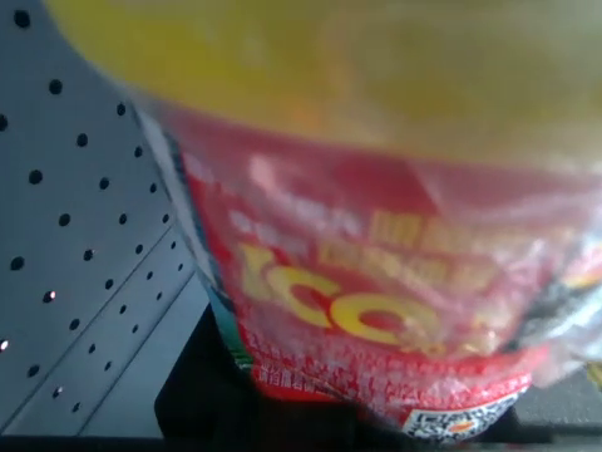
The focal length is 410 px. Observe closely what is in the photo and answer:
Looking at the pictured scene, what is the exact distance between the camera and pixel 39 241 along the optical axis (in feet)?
0.586

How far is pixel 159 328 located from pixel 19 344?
0.294 ft

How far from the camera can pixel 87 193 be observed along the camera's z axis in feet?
0.645

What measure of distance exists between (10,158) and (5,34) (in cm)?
4.3

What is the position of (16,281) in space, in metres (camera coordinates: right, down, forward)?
(-0.114, 0.023, 0.172)

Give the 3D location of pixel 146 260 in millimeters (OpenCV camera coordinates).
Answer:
(-89, 20, 244)

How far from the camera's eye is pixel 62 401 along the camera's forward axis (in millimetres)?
215

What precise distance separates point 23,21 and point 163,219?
123 millimetres

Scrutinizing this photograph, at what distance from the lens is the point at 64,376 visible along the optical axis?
0.695 ft

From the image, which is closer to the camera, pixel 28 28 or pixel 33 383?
pixel 28 28

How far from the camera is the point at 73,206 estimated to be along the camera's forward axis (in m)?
0.190

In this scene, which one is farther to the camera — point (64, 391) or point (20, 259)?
point (64, 391)

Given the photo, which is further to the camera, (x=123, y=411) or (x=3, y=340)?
(x=123, y=411)

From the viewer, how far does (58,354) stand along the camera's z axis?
8.06 inches

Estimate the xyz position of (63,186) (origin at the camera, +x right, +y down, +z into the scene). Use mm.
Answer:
(-102, -17, 184)

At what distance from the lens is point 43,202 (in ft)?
0.577

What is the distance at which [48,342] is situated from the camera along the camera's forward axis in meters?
0.197

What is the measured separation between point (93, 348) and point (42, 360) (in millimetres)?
31

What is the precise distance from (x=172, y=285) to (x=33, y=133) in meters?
0.132

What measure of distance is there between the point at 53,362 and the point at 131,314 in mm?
48

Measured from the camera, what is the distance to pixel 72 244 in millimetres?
195
